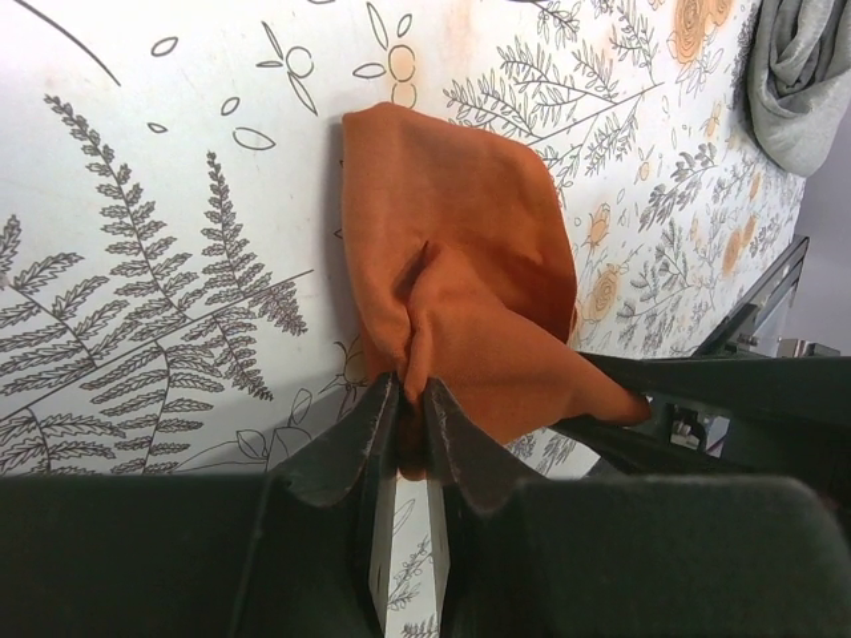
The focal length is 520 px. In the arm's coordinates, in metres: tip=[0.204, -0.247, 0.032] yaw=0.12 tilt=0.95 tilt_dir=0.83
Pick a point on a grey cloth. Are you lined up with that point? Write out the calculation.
Grey cloth: pixel (799, 67)
Where the gripper would land if lowered straight down: (374, 371)
Gap right in the image ~ 0.302 m
Gap up in the image ~ 0.113 m
Image right, in the arm's axes = (cos(yaw), sin(yaw)) = (cos(0.12), sin(0.12)) = (0.993, 0.120)
Image up, in the arm's axes = (-sin(yaw), cos(yaw)) = (-0.120, 0.993)
Move = gap right * image right + gap up * image up = 0.302 * (0.993, 0.120) + 0.113 * (-0.120, 0.993) = (0.286, 0.148) m
Goal = tip + move = (0.204, -0.247) + (0.286, 0.148) = (0.490, -0.099) m
Length of the move = sqrt(0.286**2 + 0.148**2) = 0.322 m
Lined up (within 0.02 m)? 0.322 >= 0.02, so no
